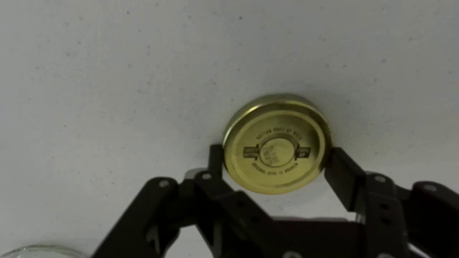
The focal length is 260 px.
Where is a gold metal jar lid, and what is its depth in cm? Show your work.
Position in the image: (278, 137)
Edges: (224, 148), (331, 139)
Span in the image = √((331 - 224)² + (148 - 139)²) = 107 px
Physical span ≈ 6.4 cm
Depth = focal length · physical span / span in the image = 260 · 6.4 / 107 = 15.6 cm
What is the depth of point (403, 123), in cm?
16.4
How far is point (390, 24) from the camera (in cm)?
13.4
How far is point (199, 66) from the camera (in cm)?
14.0
